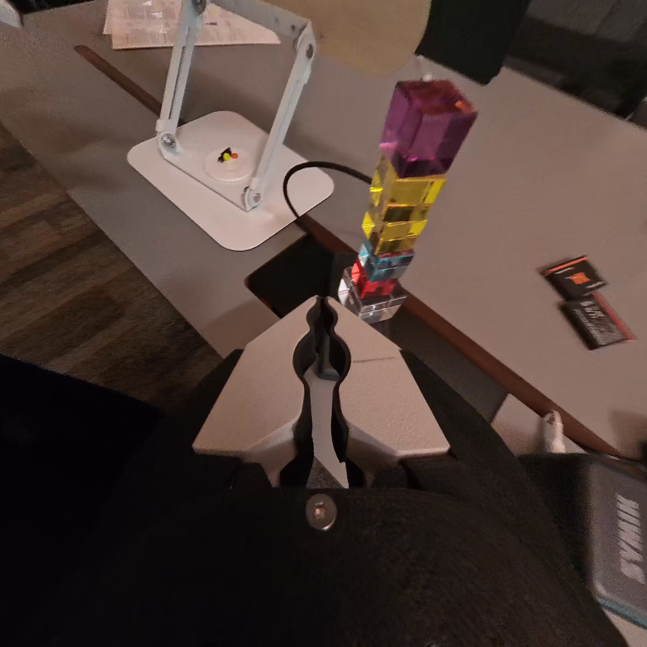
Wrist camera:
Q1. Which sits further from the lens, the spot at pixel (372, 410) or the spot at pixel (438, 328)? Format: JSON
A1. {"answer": "spot at pixel (438, 328)"}

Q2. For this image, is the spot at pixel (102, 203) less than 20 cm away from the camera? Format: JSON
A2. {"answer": false}

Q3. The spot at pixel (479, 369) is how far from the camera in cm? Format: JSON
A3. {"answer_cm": 25.2}

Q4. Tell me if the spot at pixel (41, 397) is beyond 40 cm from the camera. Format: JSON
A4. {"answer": false}

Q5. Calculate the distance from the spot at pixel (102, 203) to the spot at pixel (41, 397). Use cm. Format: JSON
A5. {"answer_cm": 21.0}

